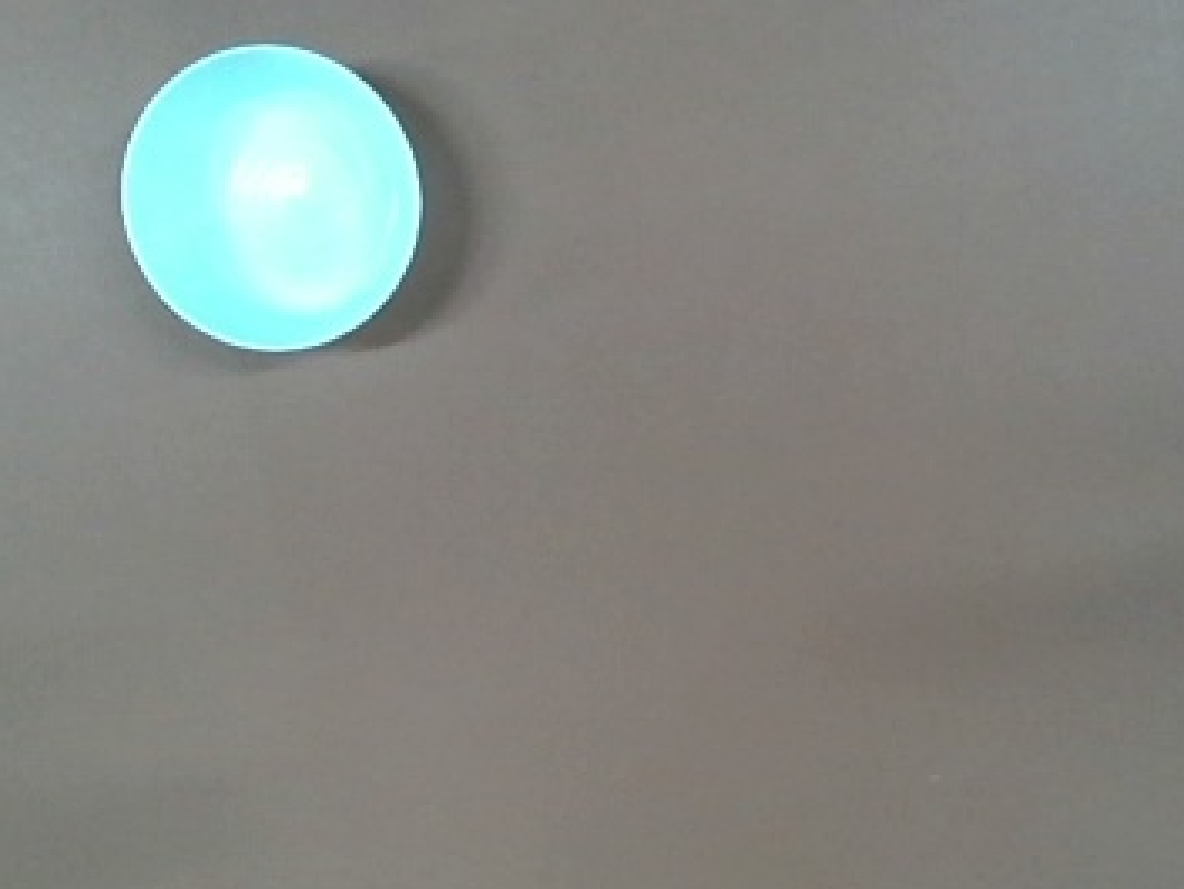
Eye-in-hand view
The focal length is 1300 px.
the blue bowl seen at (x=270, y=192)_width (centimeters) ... 12
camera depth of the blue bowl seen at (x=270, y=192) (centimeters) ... 55
